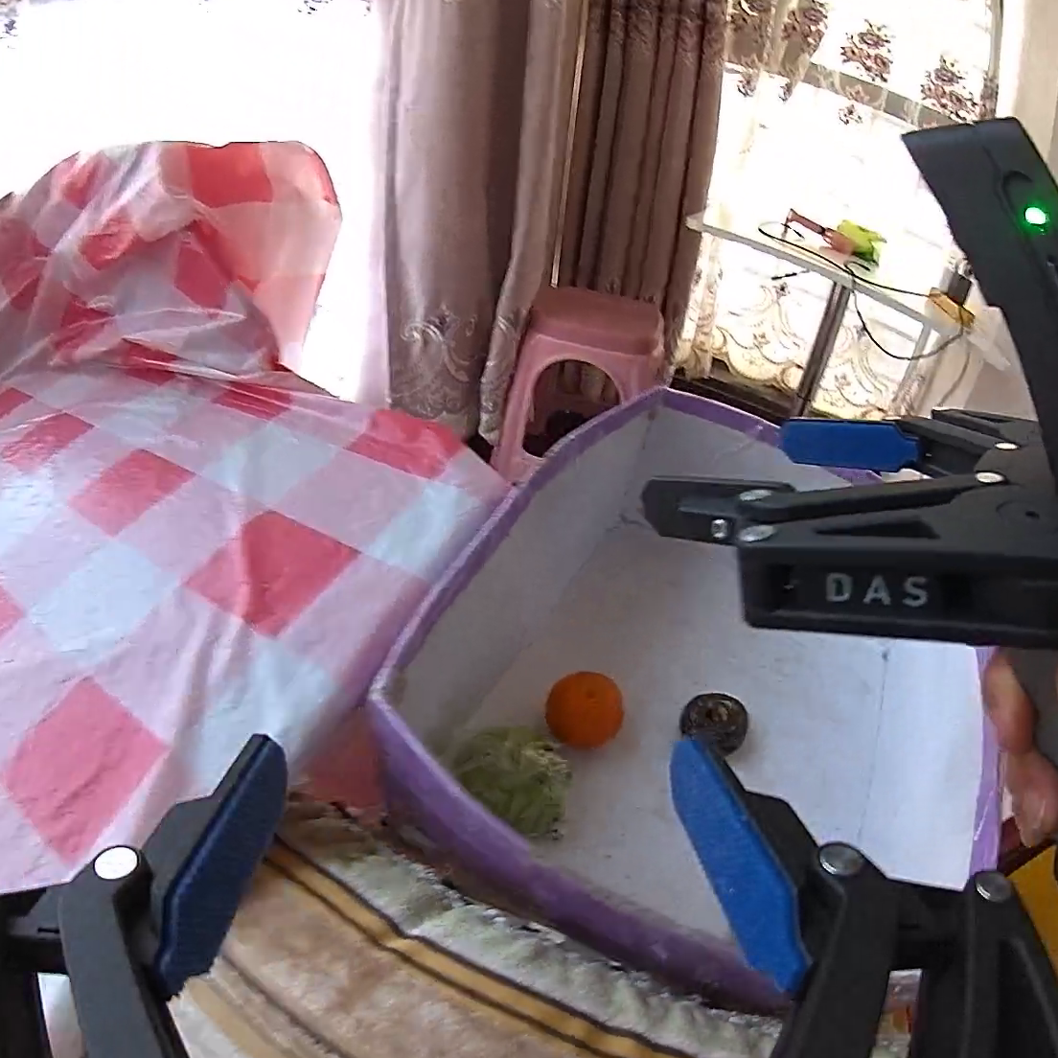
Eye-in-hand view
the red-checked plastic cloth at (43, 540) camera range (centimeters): 23.5
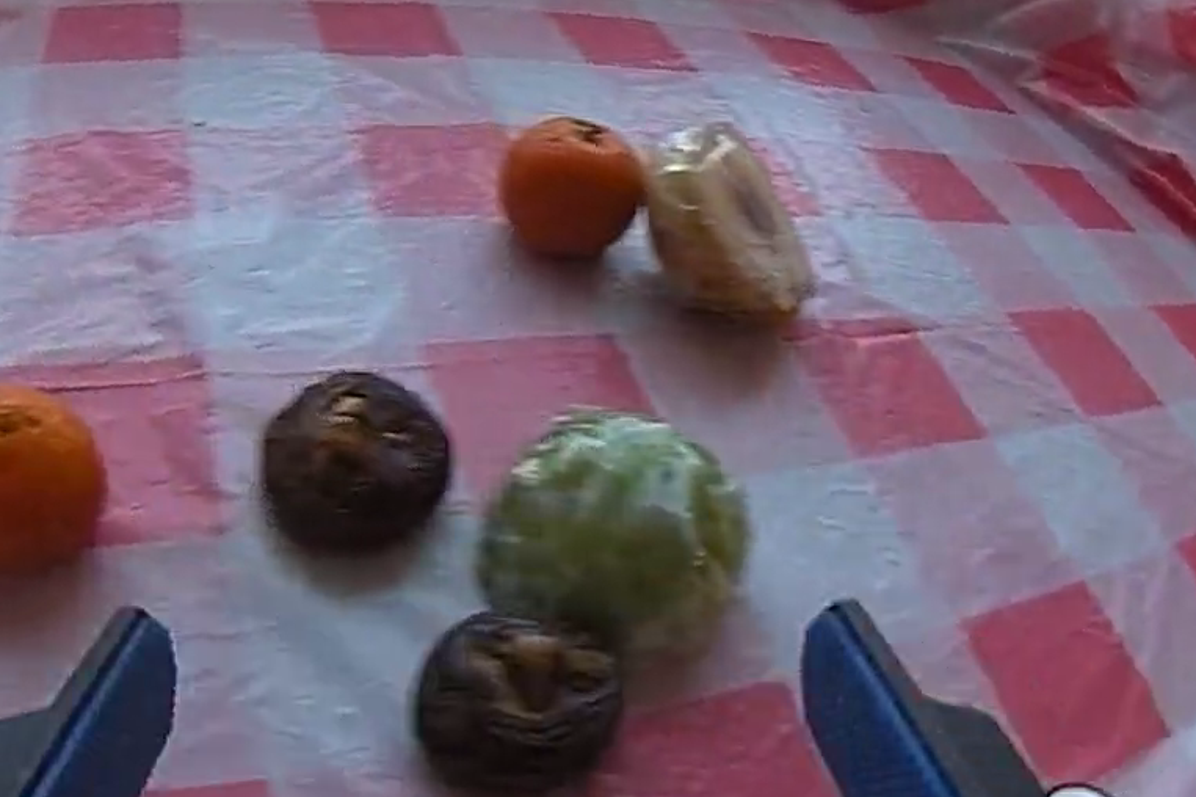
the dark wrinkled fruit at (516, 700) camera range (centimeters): 16.7
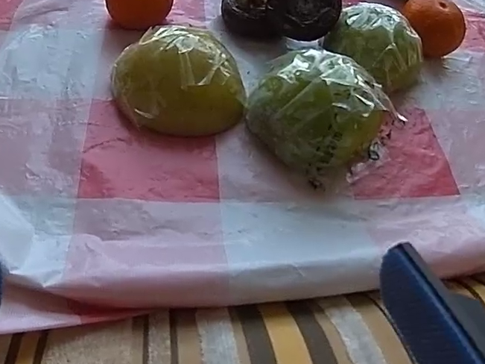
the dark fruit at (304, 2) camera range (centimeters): 22.6
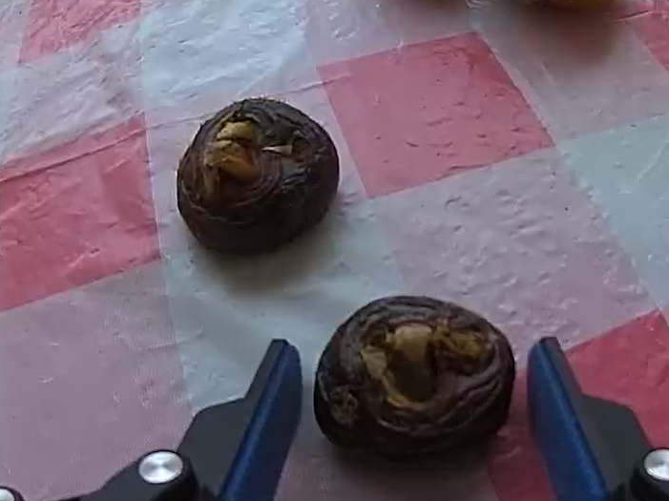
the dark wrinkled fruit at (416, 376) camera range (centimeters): 10.6
